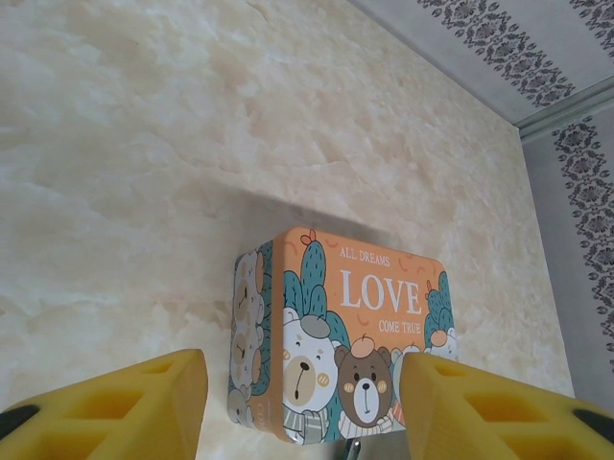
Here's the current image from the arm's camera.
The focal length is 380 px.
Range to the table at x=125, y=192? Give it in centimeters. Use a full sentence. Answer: Looking through the camera, the table at x=125, y=192 is about 25.9 centimeters away.
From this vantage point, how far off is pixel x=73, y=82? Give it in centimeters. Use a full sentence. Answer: Looking through the camera, pixel x=73, y=82 is about 25.8 centimeters away.
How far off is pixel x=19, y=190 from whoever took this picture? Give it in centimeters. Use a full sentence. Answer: The z-distance from the camera to pixel x=19, y=190 is 22.2 centimeters.
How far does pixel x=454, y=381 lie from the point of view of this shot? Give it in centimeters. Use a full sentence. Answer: Measured from the camera, pixel x=454, y=381 is 7.4 centimeters away.
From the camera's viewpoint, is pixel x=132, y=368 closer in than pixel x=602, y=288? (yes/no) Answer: yes
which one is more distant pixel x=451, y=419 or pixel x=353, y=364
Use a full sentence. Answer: Between pixel x=451, y=419 and pixel x=353, y=364, the greater distance from the camera belongs to pixel x=353, y=364.
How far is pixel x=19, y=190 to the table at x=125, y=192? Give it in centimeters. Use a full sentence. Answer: In the real scene, pixel x=19, y=190 and the table at x=125, y=192 are separated by 5.9 centimeters, point to point.
